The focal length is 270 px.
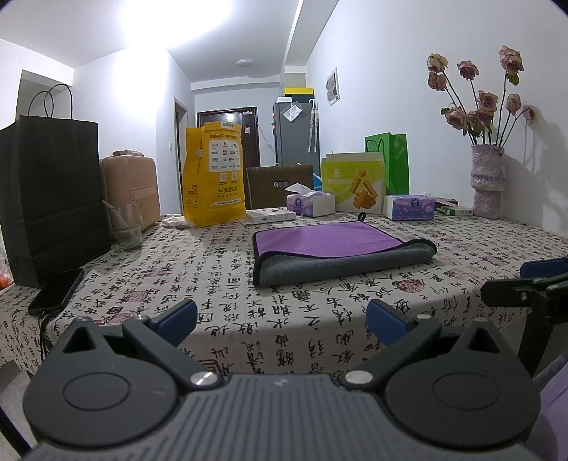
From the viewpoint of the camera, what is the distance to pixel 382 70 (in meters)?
1.40

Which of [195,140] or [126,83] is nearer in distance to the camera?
[195,140]

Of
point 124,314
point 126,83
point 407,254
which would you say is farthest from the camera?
point 126,83

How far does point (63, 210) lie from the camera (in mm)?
396

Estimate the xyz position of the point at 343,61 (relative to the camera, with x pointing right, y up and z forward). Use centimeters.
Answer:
(55.9, 162.2, 202.5)

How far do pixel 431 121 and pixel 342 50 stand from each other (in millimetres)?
1495

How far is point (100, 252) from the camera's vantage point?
0.52 m

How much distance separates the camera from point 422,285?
0.31 m

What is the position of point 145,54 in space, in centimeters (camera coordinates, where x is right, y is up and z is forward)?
(-171.4, 227.6, 238.9)

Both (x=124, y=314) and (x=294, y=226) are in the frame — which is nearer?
(x=124, y=314)

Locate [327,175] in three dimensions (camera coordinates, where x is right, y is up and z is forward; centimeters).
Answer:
(15.0, 20.7, 86.7)

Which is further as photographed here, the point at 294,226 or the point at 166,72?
the point at 166,72

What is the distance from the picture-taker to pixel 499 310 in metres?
0.28

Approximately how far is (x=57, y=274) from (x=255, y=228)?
0.49m

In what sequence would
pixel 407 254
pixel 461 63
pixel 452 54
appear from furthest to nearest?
pixel 452 54 → pixel 461 63 → pixel 407 254

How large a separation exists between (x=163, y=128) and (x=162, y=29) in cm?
132.2

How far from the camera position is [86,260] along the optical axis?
0.47m

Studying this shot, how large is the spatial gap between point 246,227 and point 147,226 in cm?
32.1

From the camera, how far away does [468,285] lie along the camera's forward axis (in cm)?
29.1

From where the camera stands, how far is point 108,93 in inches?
94.82

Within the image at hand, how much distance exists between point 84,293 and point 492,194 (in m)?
1.05

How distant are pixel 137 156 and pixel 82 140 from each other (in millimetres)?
244

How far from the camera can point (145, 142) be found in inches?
103.75
